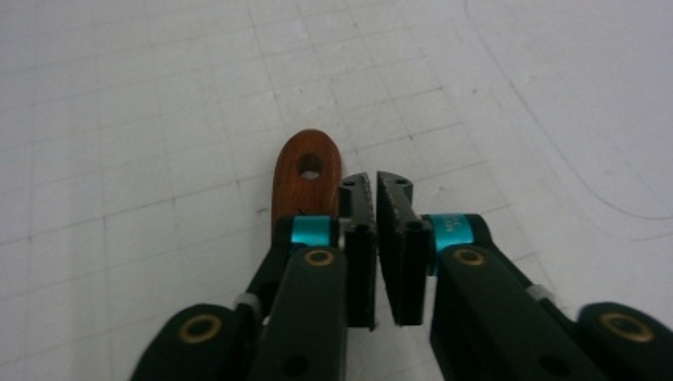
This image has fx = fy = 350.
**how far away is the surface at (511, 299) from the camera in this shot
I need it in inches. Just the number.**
2.2

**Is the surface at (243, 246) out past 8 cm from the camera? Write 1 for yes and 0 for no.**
1

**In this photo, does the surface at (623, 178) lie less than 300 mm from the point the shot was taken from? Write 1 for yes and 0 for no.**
1

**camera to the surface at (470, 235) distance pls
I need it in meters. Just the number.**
0.076

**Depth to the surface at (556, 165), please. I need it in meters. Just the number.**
0.140

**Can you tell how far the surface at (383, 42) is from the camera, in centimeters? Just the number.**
16.5

